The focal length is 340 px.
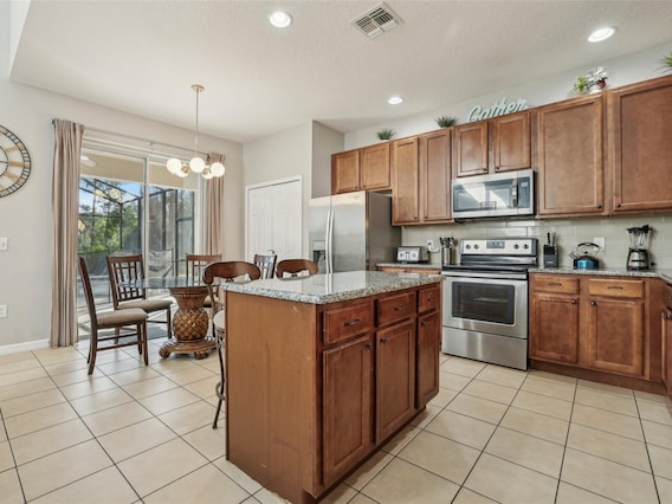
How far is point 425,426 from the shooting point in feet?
7.07

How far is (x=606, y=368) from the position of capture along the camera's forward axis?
2825 mm

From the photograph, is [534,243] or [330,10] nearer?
[330,10]

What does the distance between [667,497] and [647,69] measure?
10.9 feet

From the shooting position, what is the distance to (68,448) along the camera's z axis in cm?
181

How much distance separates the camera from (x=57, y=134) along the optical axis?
363 cm

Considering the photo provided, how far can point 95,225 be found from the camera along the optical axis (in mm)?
4137

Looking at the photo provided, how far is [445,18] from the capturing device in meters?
2.56

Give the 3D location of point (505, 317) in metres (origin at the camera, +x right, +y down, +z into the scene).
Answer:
(1.57, 0.61, 3.23)

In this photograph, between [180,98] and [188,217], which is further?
[188,217]

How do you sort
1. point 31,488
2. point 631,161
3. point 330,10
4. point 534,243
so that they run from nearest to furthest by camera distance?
point 31,488, point 330,10, point 631,161, point 534,243

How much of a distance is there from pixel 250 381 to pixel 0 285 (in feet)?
11.6

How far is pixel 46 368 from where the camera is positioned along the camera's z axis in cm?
299

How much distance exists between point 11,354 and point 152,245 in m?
1.88

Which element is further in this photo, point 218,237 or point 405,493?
point 218,237

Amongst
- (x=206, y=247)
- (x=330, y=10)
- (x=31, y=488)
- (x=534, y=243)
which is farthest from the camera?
(x=206, y=247)

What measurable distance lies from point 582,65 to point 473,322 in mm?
2639

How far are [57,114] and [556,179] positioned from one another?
17.3ft

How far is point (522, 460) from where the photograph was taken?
183cm

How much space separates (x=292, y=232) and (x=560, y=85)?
349 centimetres

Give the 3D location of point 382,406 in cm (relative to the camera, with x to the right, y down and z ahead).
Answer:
(24, 79, 175)

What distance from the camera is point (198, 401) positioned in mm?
2412

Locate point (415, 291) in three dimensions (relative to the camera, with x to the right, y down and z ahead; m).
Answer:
(0.47, 0.24, 2.04)
